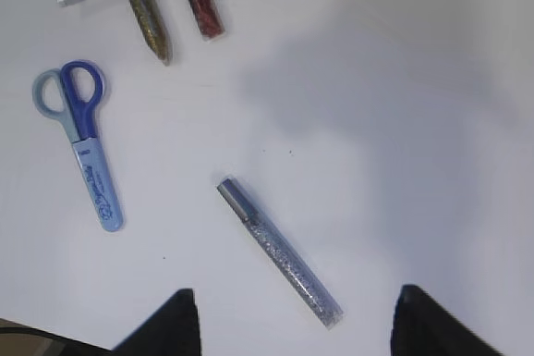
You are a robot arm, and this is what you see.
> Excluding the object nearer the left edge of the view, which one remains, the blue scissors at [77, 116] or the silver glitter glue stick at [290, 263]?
the silver glitter glue stick
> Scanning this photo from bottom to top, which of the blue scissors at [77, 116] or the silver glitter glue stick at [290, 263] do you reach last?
the blue scissors
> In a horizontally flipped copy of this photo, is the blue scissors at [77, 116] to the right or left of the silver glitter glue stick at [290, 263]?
right
